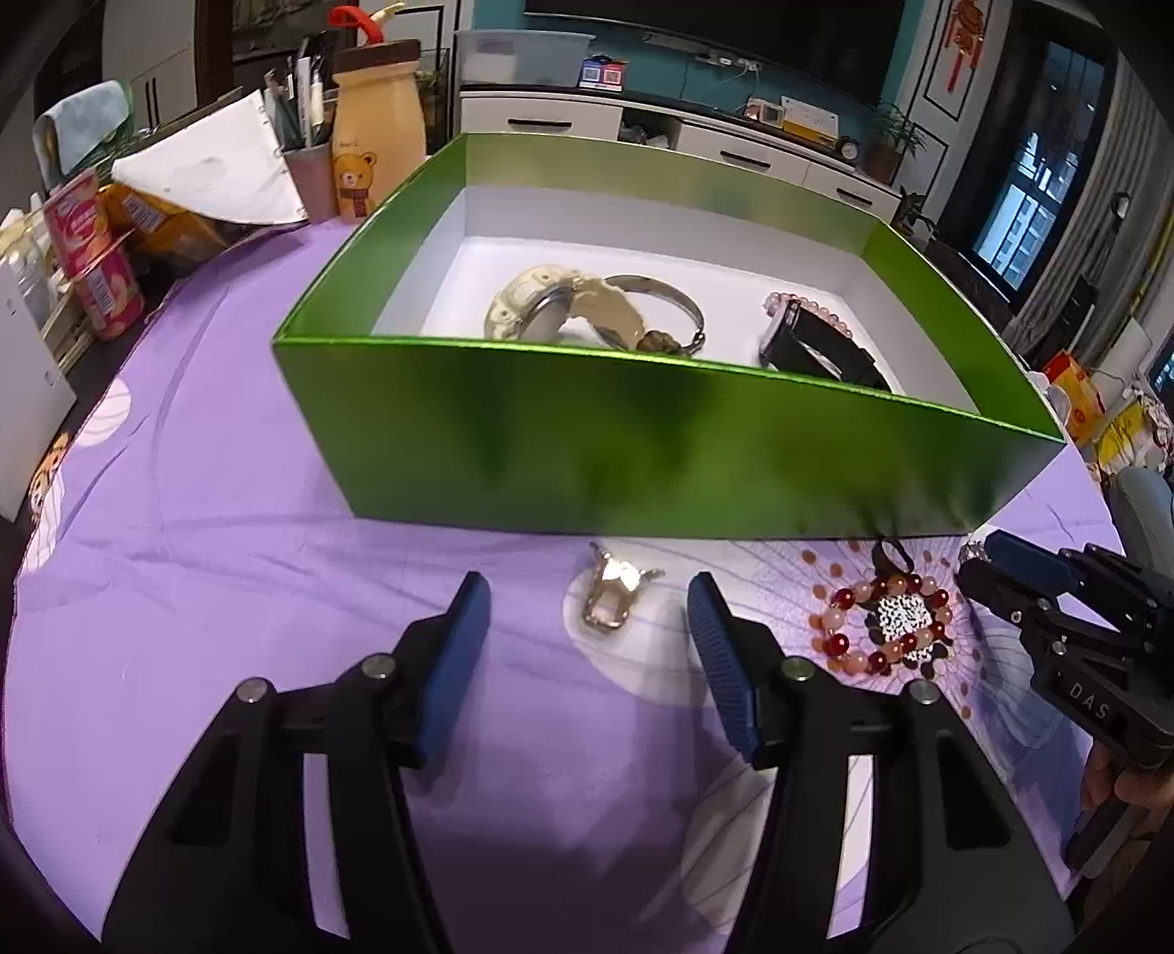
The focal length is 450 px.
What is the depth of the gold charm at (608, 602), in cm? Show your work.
True span ≈ 2.1 cm
Edge pixels: (598, 629), (625, 562)
Apparent span = sqrt((625 - 598)^2 + (629 - 562)^2) = 72 px
Depth = focal length * true span / apparent span = 450 * 2.1 / 72 = 13.1 cm
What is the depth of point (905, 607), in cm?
14.0
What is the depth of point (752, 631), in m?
0.090
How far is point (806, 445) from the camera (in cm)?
10.6
